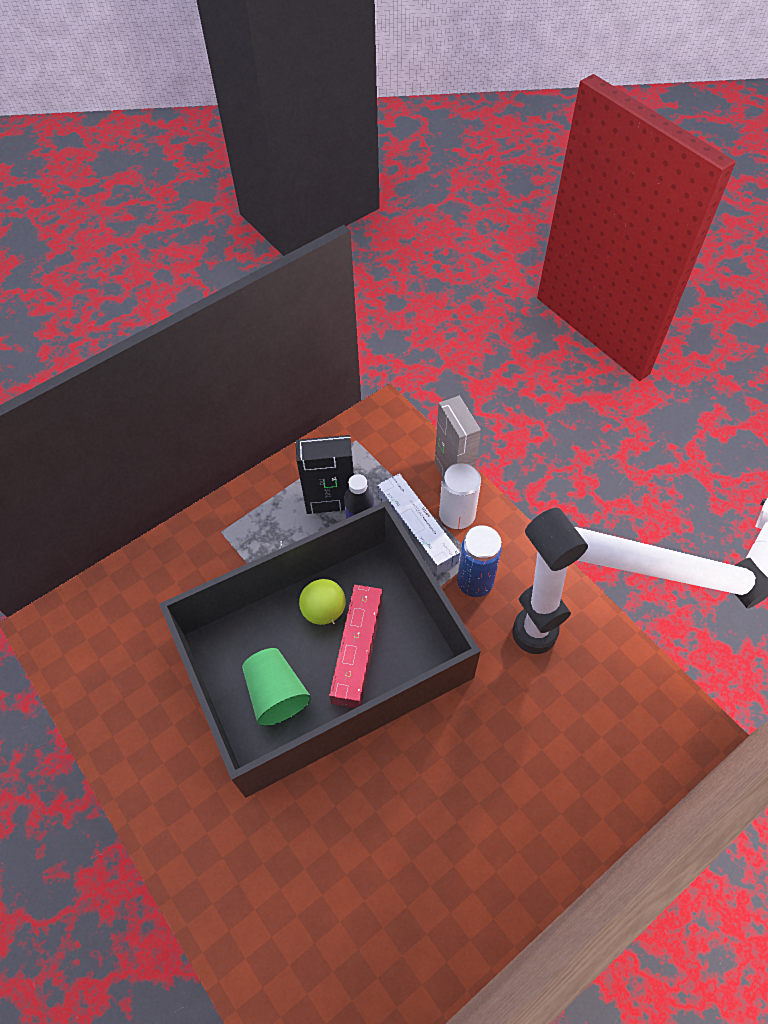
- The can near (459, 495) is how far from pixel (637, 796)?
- 1.8 feet.
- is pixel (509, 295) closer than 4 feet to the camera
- No.
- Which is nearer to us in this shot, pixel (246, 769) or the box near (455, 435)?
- Pixel (246, 769).
